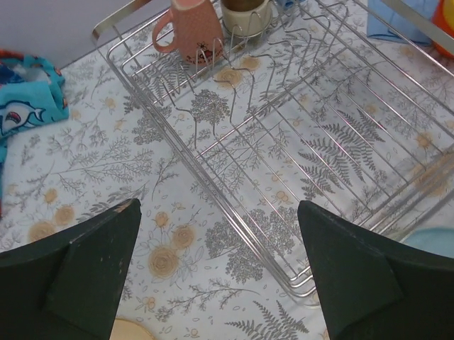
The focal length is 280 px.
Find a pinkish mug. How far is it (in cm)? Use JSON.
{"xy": [197, 31], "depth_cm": 35.3}
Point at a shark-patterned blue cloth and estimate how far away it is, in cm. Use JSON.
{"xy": [32, 103], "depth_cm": 40.5}
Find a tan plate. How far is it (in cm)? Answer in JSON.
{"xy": [128, 329], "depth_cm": 32.4}
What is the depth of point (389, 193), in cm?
36.1
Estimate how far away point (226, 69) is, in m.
0.438
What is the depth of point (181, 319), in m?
0.341
